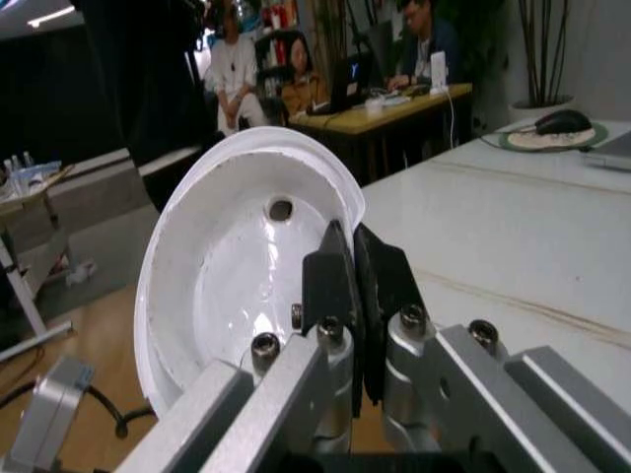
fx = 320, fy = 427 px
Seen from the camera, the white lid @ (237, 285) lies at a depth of 167mm.
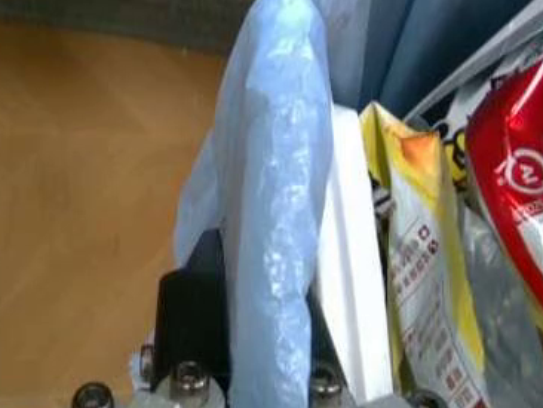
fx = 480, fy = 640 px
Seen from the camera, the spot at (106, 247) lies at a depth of 839mm.
